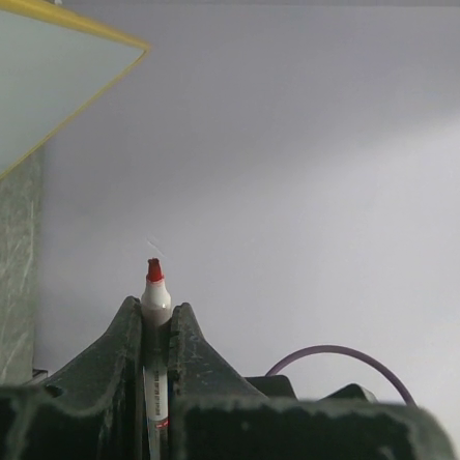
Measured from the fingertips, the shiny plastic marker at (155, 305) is 26 millimeters away.
